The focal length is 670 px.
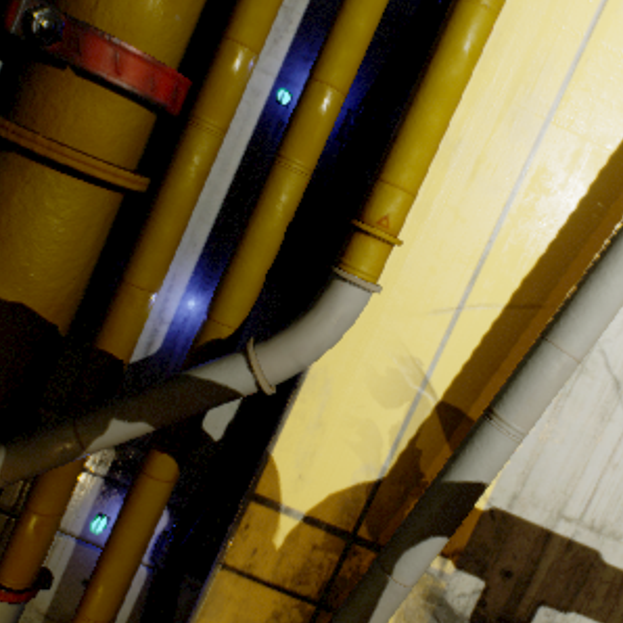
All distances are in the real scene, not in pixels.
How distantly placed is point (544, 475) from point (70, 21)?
142 inches

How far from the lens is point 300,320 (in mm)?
3550

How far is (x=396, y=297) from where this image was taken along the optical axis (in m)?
3.87

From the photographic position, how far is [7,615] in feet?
14.0

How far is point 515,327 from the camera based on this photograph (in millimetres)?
3865

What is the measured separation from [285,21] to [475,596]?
3.73 m

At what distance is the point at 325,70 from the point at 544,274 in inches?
67.9

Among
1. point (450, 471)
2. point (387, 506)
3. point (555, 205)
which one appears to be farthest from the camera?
point (387, 506)

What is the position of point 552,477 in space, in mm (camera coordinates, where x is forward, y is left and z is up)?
(3981, -1473, -1001)

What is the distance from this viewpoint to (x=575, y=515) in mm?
4009

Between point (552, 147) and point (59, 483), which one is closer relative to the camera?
point (552, 147)

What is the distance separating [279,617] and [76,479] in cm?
150

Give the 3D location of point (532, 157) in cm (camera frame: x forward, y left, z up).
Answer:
(373, -127, 88)

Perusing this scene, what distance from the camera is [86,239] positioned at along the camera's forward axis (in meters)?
3.83

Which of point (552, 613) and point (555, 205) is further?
point (552, 613)

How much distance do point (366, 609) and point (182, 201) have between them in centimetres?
247

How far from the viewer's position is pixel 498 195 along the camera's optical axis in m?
3.76

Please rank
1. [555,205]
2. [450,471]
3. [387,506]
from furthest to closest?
[387,506], [555,205], [450,471]

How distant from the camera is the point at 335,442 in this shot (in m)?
4.00

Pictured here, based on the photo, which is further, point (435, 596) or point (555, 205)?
point (435, 596)

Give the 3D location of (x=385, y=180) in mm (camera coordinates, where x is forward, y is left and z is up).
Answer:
(3392, -393, 673)

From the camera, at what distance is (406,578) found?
3572 mm

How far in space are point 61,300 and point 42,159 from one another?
79 cm
